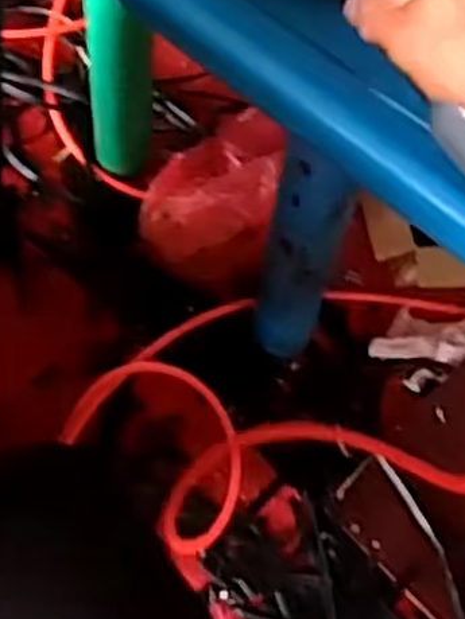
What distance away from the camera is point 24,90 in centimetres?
99.0

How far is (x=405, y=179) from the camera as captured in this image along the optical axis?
449mm

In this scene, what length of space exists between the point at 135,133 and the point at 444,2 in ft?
2.10

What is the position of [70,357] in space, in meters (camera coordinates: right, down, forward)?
(-0.159, 0.046, 0.913)

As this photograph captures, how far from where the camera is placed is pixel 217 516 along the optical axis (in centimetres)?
83.9

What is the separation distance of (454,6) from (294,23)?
128 mm

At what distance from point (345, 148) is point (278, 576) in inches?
19.49

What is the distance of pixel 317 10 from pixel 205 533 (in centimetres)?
50.4

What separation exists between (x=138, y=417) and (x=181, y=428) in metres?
0.04

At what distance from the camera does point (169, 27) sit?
48.2 cm

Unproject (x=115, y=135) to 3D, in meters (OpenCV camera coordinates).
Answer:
(-0.119, -0.177, 0.927)

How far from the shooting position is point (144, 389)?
2.847 feet

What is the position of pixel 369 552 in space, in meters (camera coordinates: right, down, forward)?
(0.118, 0.210, 0.860)

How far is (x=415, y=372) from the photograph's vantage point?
94.0cm

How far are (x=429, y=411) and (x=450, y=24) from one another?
2.050 feet

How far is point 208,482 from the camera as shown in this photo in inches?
33.40

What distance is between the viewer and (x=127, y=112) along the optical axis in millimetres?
921

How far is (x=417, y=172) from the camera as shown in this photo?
1.461 ft
